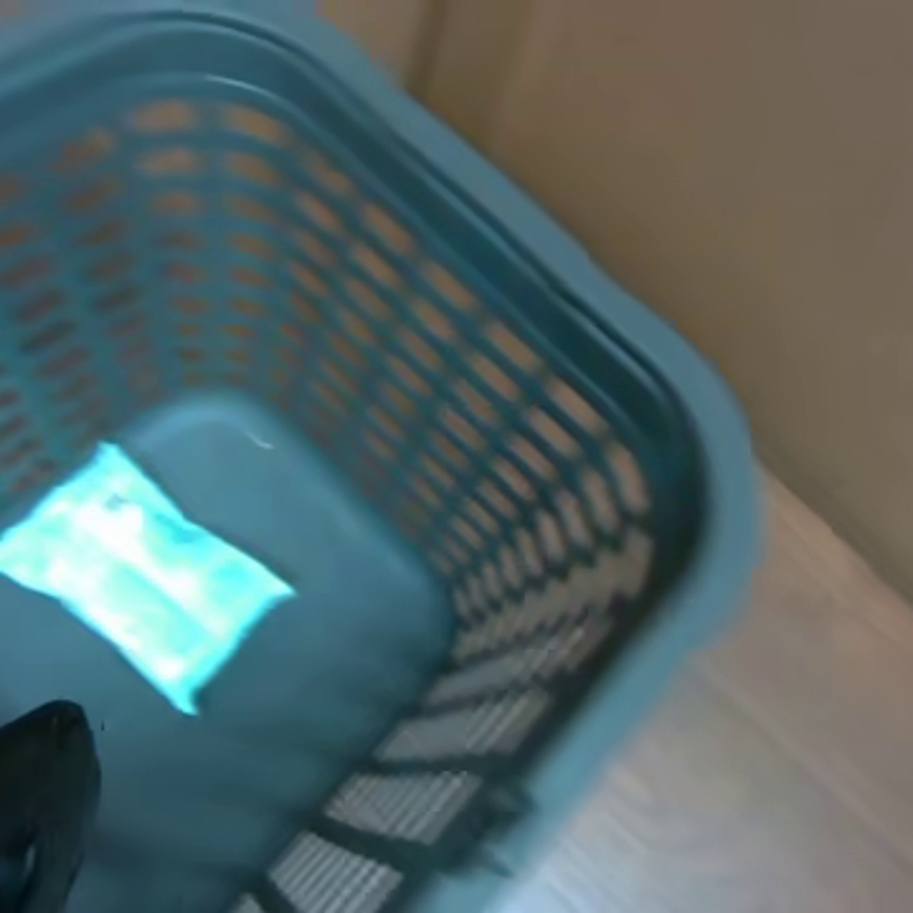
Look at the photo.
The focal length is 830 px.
left or right of the jaws: the grey slatted basket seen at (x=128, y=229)
Tell me briefly.
Answer: The answer is left.
In order to align with the teal packet, should the arm translate left or right? Tell me briefly.
Answer: That's left.
My hand camera: how far up or down to the grey slatted basket from my aim? Tell me briefly.
Answer: Move 0.7 cm up.
How far in the gripper's pointing direction does the grey slatted basket lie beyond the fingertips? Tell me briefly.
Answer: The grey slatted basket: 28.2 cm.
Robot, how far forward along the gripper's pointing direction is the teal packet from your fingertips? Tell me briefly.
Answer: 28.5 cm forward.
